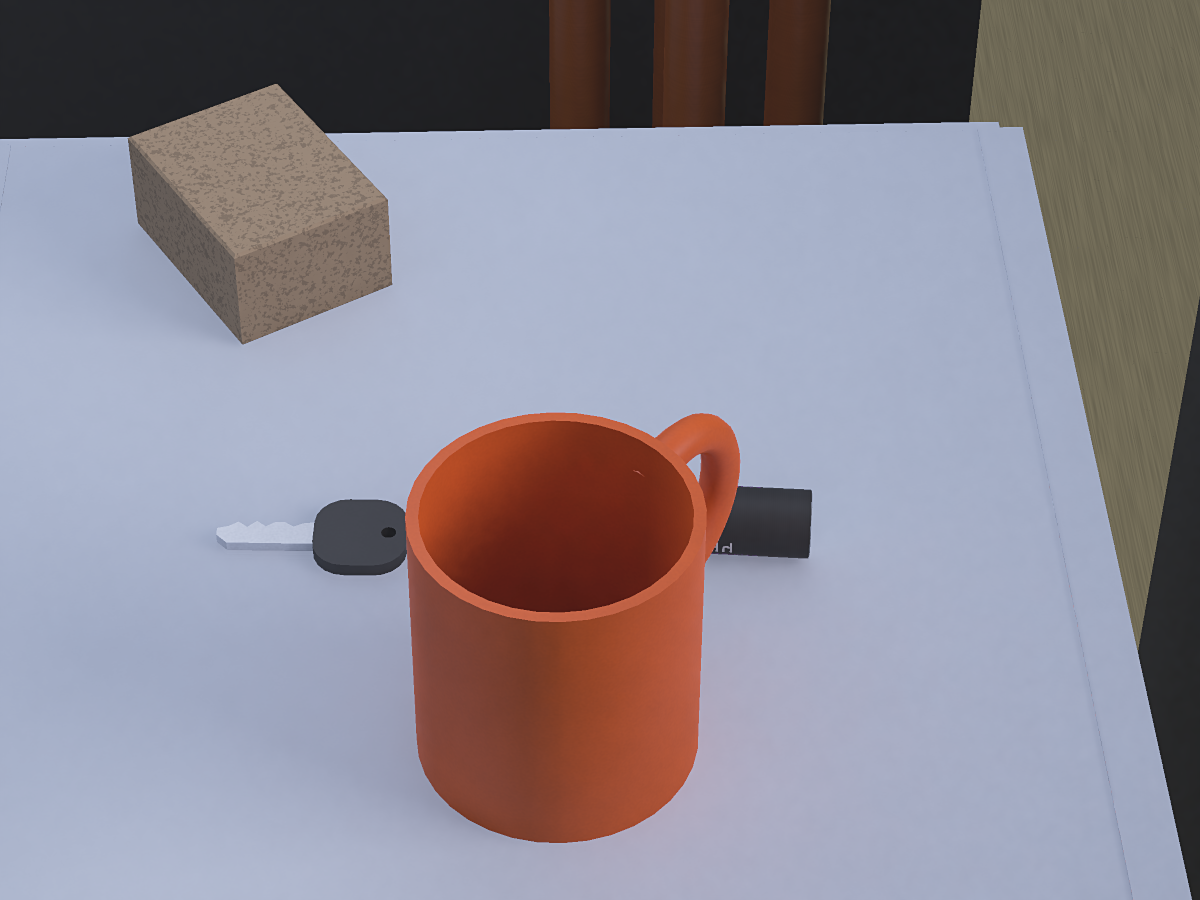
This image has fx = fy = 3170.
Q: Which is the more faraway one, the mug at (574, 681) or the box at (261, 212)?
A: The box is the more distant one.
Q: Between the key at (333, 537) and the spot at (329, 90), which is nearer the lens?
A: The key at (333, 537), by the look of it.
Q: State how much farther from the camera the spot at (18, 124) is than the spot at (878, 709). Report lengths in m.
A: Roughly 0.796m farther from the camera.
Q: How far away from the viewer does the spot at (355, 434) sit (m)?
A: About 0.874m.
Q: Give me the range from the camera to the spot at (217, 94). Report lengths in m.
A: Roughly 1.586m.
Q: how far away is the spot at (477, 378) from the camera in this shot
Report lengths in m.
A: I'd estimate 0.892m.
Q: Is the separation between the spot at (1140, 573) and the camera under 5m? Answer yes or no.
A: Yes
